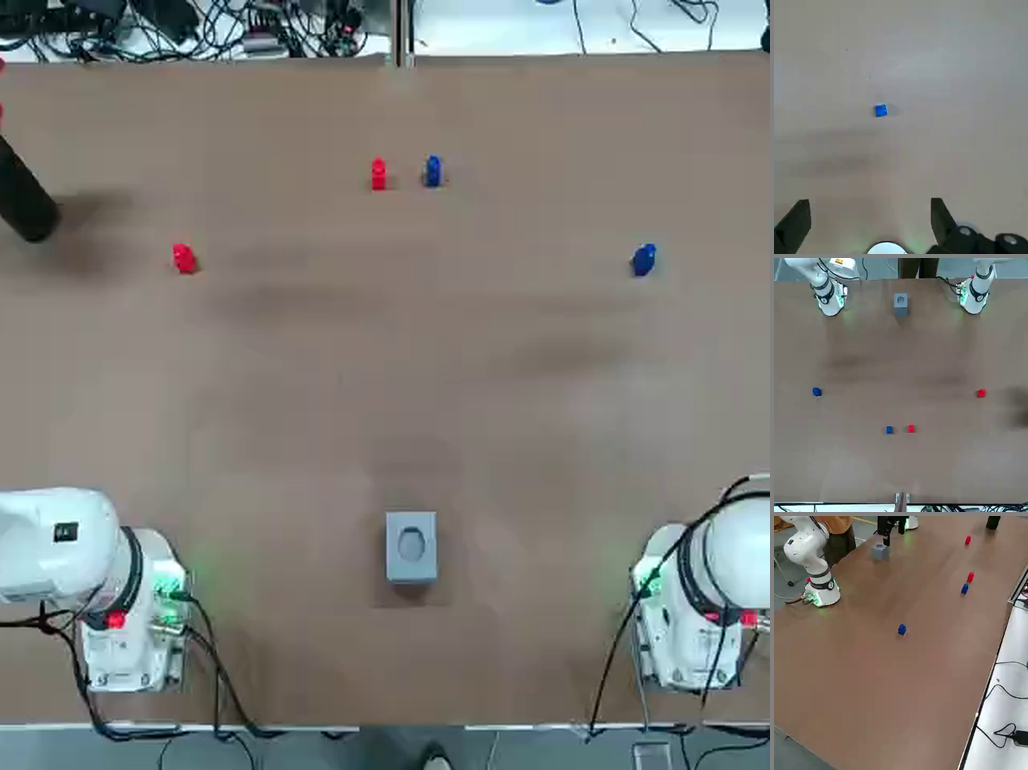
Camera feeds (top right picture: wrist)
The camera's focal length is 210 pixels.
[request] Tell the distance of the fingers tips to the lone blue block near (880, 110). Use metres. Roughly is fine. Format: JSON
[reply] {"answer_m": 0.45}
